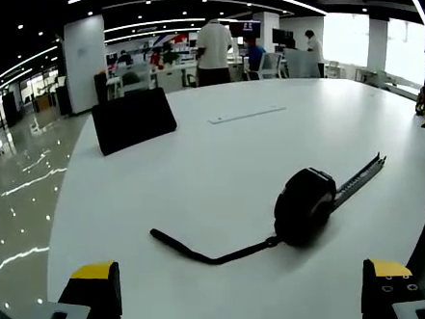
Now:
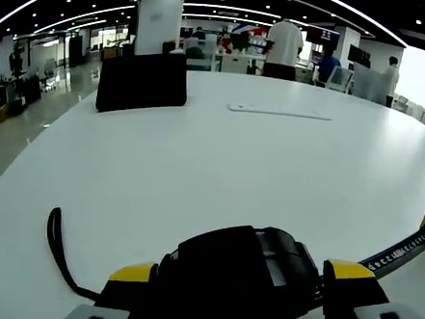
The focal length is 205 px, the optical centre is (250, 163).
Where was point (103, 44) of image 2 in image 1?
[34, 94]
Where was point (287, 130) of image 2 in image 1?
[263, 126]
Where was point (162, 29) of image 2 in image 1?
[89, 62]
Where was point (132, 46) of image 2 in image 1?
[65, 88]
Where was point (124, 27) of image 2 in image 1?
[50, 70]
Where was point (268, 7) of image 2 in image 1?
[185, 13]
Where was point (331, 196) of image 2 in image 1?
[313, 158]
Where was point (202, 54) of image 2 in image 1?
[138, 77]
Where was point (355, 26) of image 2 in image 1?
[272, 9]
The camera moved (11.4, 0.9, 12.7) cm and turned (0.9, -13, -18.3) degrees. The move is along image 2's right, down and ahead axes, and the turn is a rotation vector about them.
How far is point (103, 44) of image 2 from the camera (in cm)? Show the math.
In image 1: (34, 94)
Lens distortion: too large to triangulate
Estimated depth ≈ 401.3 cm
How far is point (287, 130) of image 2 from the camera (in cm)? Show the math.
In image 1: (263, 126)
Lens distortion: small
Without the rotation = (263, 126) rotated by (-0.9, 13, 18.3) degrees = (322, 141)
Parallax in x = 322 − 287 = 35 px
Pixels from centre = 322 − 250 = 72 px
Depth = (focal length × move right − pixels from centre × move ahead) ÷ parallax = (205 × 11.4 − 72 × 12.7) ÷ 35 = (2337 − 914.4) ÷ 35 = 1422.6 ÷ 35 = 40.6 cm
